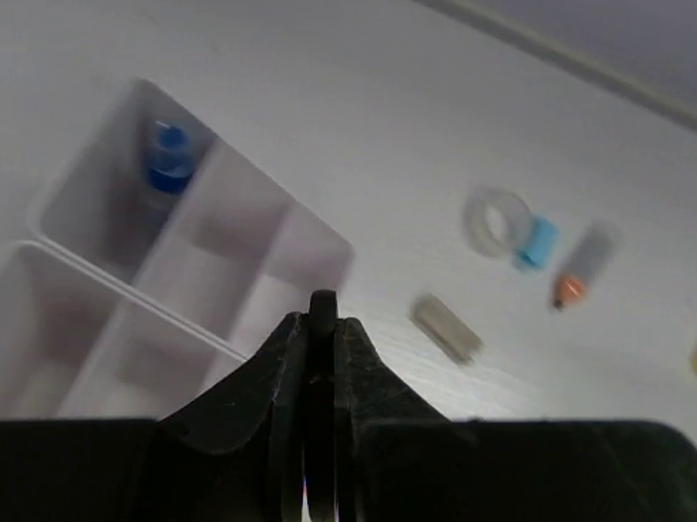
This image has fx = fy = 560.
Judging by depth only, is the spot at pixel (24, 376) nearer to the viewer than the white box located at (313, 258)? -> yes
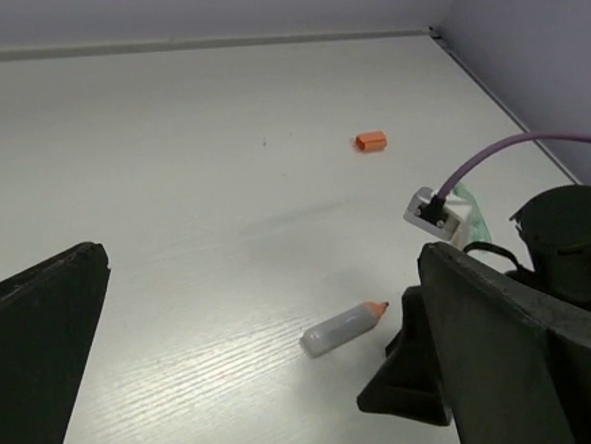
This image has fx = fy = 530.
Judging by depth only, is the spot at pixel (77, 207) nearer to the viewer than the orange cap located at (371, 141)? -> yes
